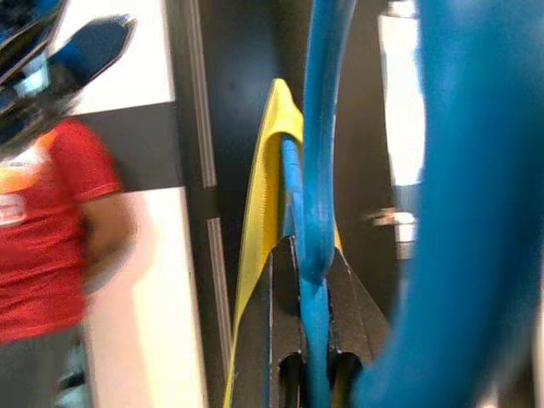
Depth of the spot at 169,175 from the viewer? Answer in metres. 0.869 metres
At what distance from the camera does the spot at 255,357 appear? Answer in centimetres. 6.2 centimetres
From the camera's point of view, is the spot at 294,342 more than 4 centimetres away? yes
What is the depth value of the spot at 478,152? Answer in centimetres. 5.5 centimetres
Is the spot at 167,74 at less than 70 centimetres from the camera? no
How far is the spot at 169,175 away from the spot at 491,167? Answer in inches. 34.1 inches
